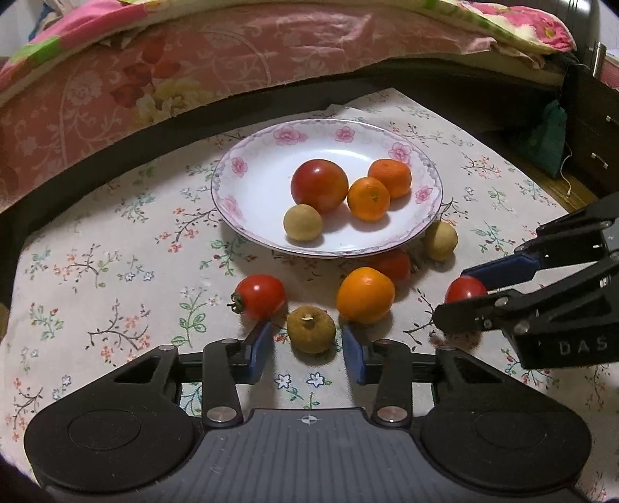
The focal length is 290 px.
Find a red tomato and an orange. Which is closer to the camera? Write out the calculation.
Red tomato: pixel (319, 184), depth ~ 19.5 cm
Orange: pixel (366, 294), depth ~ 15.2 cm
Comparison: 15.2 < 19.5
Closer: orange
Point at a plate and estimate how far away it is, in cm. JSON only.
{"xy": [250, 185], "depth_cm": 23.5}
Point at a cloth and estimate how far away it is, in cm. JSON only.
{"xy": [138, 267], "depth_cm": 19.6}
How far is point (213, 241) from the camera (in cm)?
21.3
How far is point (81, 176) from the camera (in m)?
0.234
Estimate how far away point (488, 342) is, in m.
0.156
